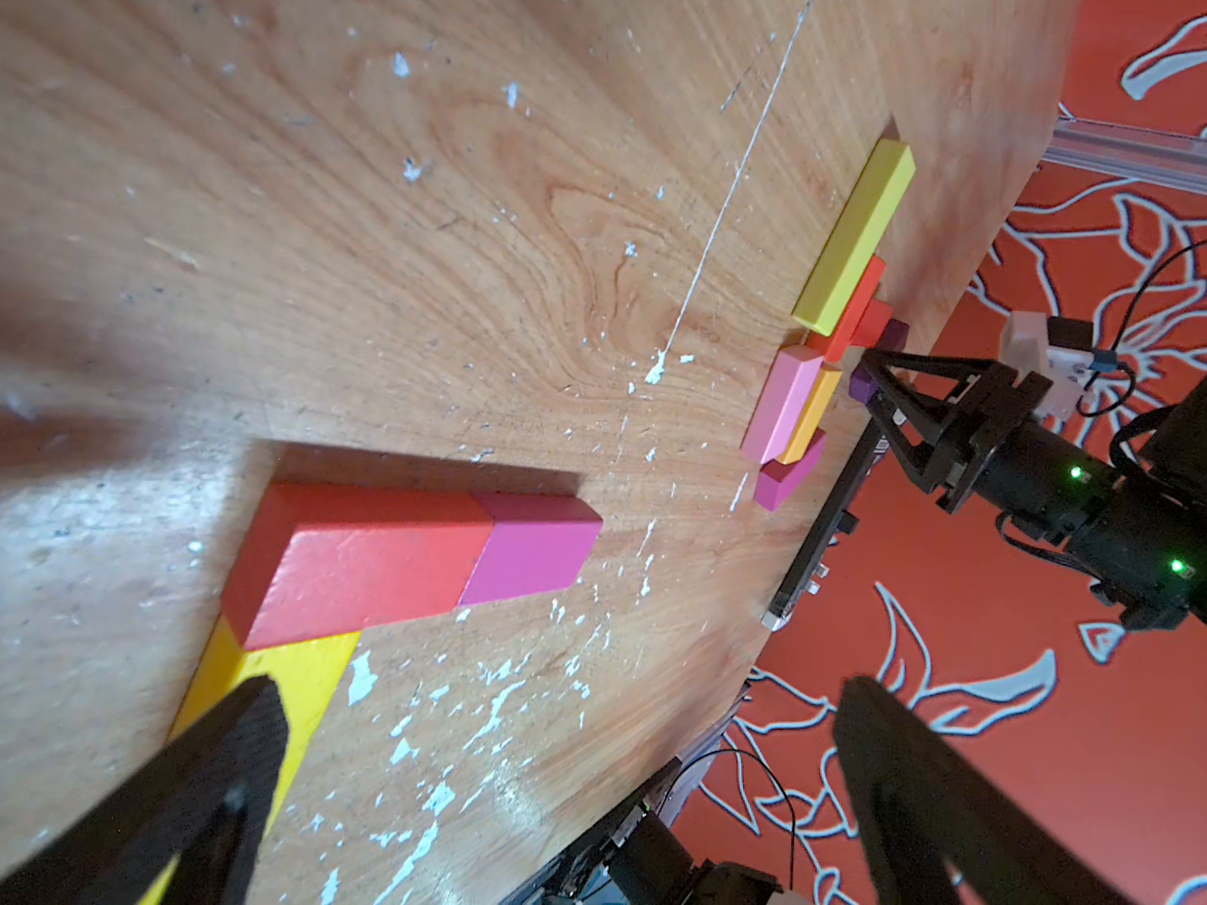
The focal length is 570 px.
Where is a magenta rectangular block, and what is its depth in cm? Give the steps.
Pixel: (796, 363)
Edge pixels: (756, 462), (805, 346)
Size in the image = sqrt((805 - 756)^2 + (462 - 346)^2) = 126 px
Actual size ≈ 6.5 cm
Depth = focal length * actual size / size in the image = 570 * 6.5 / 126 = 29.4 cm
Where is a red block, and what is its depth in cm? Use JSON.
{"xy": [353, 559], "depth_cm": 12.8}
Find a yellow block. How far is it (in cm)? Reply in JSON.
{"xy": [886, 173], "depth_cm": 27.0}
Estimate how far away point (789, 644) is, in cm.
74.6
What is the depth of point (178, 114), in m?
0.084
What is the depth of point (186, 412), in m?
0.103
